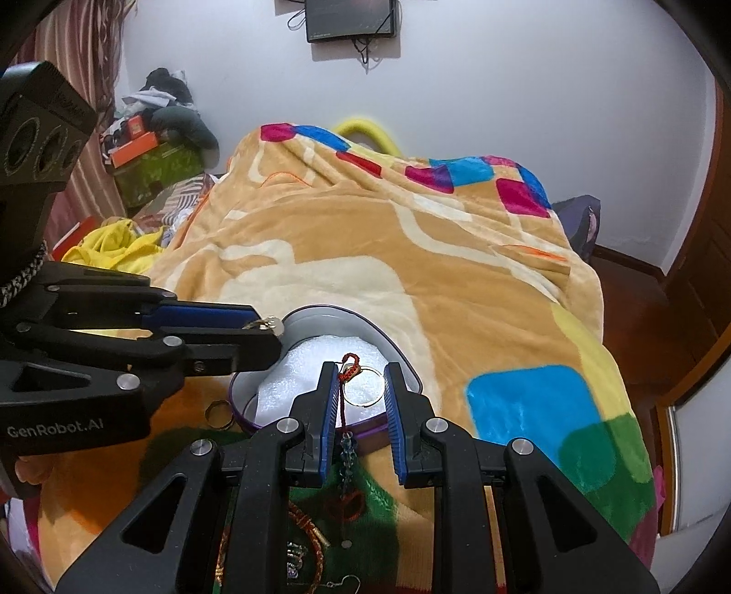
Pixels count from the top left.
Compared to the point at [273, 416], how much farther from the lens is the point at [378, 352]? Looks like 4.2 cm.
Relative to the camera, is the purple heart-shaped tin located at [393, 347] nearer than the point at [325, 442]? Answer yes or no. no
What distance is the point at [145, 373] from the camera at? It's roughly 6.3 cm from the lens.
